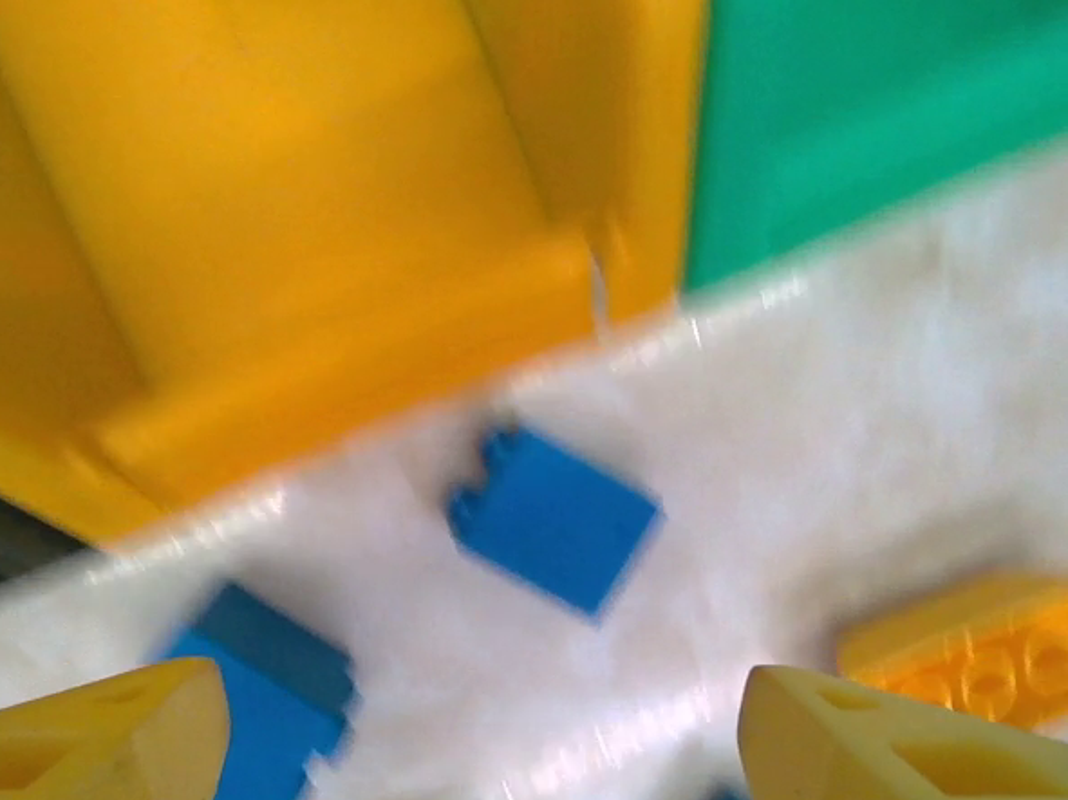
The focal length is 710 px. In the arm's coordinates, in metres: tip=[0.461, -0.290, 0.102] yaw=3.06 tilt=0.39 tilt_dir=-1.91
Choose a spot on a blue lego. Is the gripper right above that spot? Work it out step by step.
Blue lego: pixel (552, 519)
Where the gripper would land: (449, 554)
Offset right in the picture: about 0.022 m
Offset up in the picture: about 0.012 m
Picture right, in the arm's axes = (cos(yaw), sin(yaw)) = (cos(3.06), sin(3.06)) = (-0.997, 0.082)
Picture up, in the arm's axes = (-sin(yaw), cos(yaw)) = (-0.082, -0.997)
Move = offset right * picture right + offset up * picture up = 0.022 * (-0.997, 0.082) + 0.012 * (-0.082, -0.997) = (-0.023, -0.010) m
Target = tip + move = (0.461, -0.290) + (-0.023, -0.010) = (0.438, -0.300) m
Distance to move = sqrt((-0.023)^2 + (-0.010)^2) = 0.025 m
Lined up (within 0.02 m)? 0.025 >= 0.02, so no
